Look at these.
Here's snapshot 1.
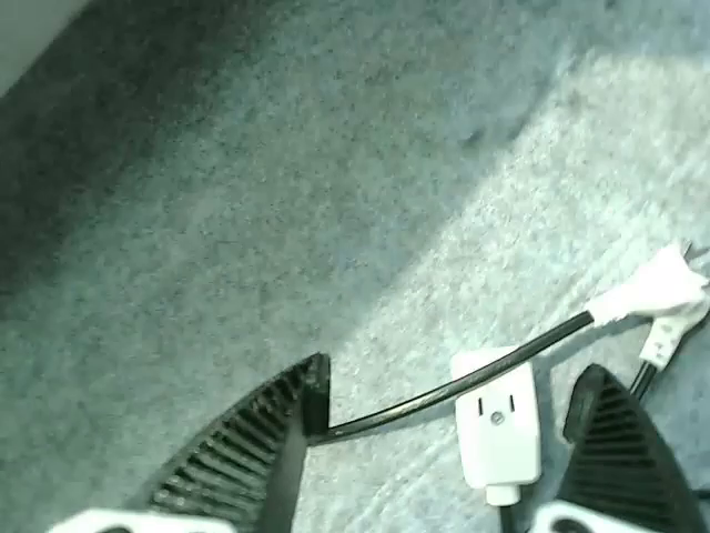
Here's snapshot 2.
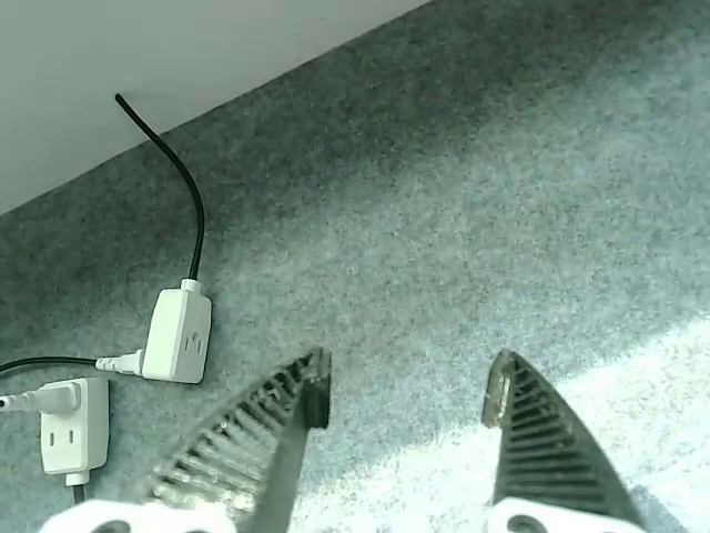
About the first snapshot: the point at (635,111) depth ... 226 millimetres
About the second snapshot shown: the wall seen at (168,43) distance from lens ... 288 millimetres
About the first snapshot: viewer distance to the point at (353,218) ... 241 millimetres
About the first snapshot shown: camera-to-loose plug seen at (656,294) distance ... 200 millimetres
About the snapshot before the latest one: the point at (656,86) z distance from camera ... 226 millimetres
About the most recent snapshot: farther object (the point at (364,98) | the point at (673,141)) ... the point at (364,98)
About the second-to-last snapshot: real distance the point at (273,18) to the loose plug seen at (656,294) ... 231 millimetres
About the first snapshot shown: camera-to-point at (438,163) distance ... 239 millimetres
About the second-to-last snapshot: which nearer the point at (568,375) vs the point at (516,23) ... the point at (568,375)
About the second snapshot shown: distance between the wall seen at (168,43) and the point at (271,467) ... 276 millimetres
